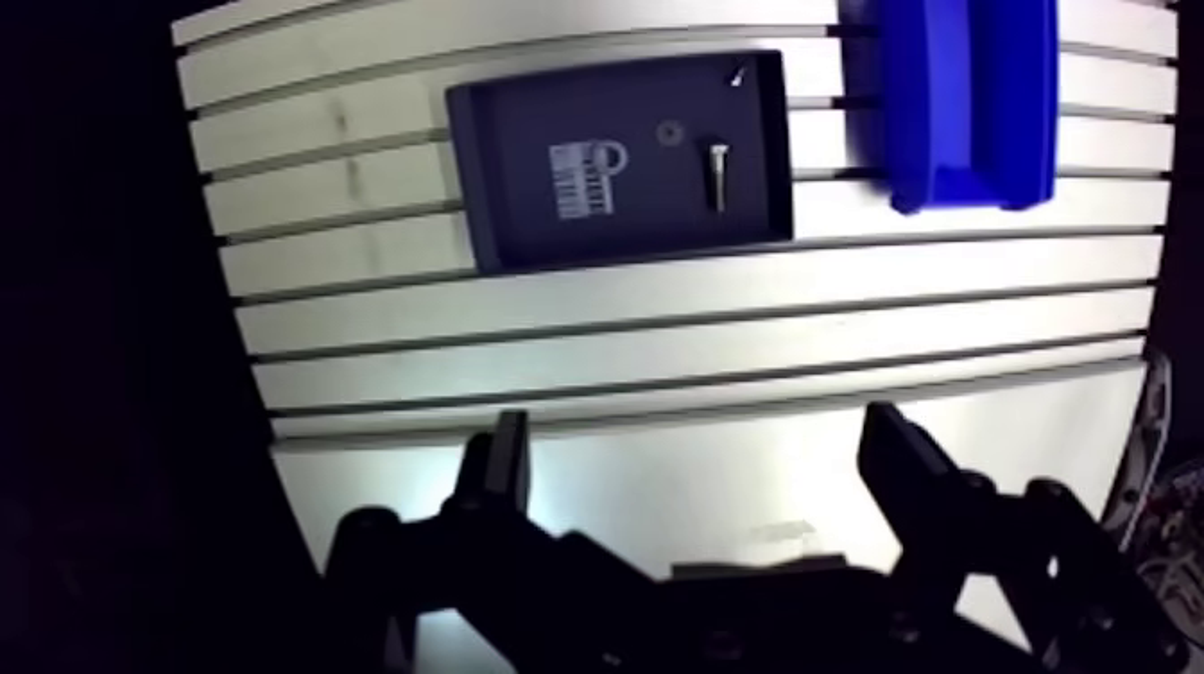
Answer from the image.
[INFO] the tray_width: 5.1 inches
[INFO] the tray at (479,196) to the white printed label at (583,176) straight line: 2.7 inches
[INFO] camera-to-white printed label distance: 17.4 inches
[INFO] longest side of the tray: 8.3 inches
